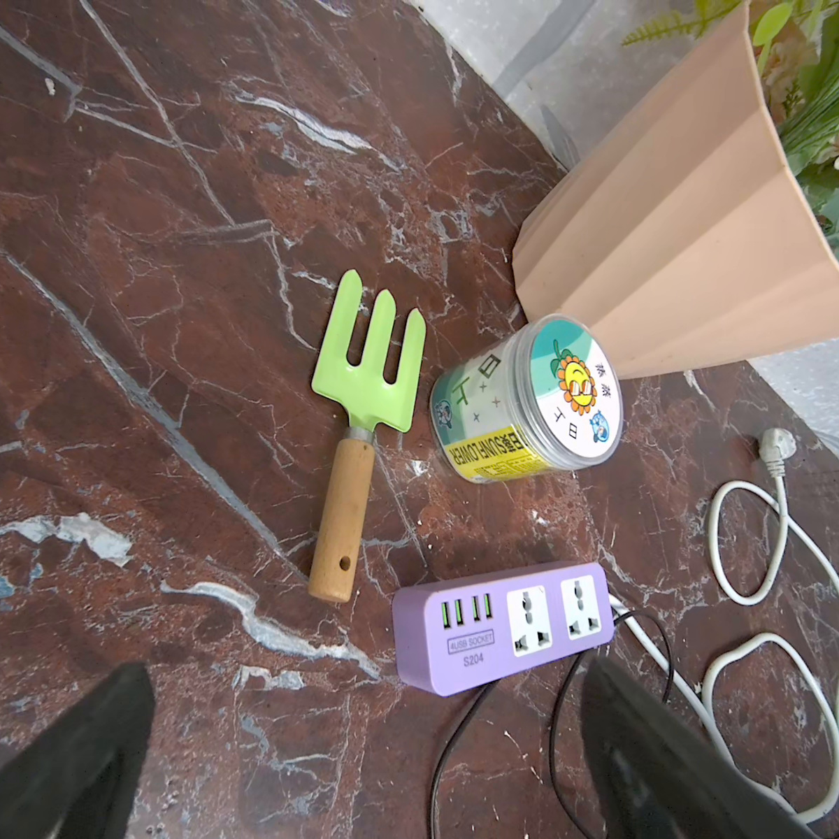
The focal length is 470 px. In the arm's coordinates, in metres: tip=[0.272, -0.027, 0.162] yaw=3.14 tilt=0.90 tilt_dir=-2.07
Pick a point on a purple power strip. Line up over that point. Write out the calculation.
Purple power strip: at (483, 627)
Spot straight below the gripper: (191, 619)
Error right in the picture ≈ 0.153 m
Error up in the picture ≈ -0.010 m
Picture right, in the arm's axes = (cos(yaw), sin(yaw)) = (cos(3.14), sin(3.14)) = (-1.000, 0.002)
Picture up, in the arm's axes = (-sin(yaw), cos(yaw)) = (-0.002, -1.000)
Move = error right · picture right + error up · picture up = 0.153 · (-1.000, 0.002) + (-0.010) · (-0.002, -1.000) = (-0.153, 0.010) m
Goal = tip + move = (0.272, -0.027) + (-0.153, 0.010) = (0.119, -0.017) m
Length of the move = √((-0.153)² + 0.010²) = 0.153 m
Lined up before moving (within 0.02 m)? 0.153 ≥ 0.02, so no
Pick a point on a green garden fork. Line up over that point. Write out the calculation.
Green garden fork: at (375, 403)
Spot straight below the gripper: (191, 619)
Error right in the picture ≈ 0.097 m
Error up in the picture ≈ 0.112 m
Picture right, in the arm's axes = (cos(yaw), sin(yaw)) = (cos(3.14), sin(3.14)) = (-1.000, 0.002)
Picture up, in the arm's axes = (-sin(yaw), cos(yaw)) = (-0.002, -1.000)
Move = error right · picture right + error up · picture up = 0.097 · (-1.000, 0.002) + 0.112 · (-0.002, -1.000) = (-0.097, -0.112) m
Goal = tip + move = (0.272, -0.027) + (-0.097, -0.112) = (0.175, -0.139) m
Length of the move = √((-0.097)² + (-0.112)²) = 0.148 m
Lined up before moving (within 0.02 m)? 0.148 ≥ 0.02, so no
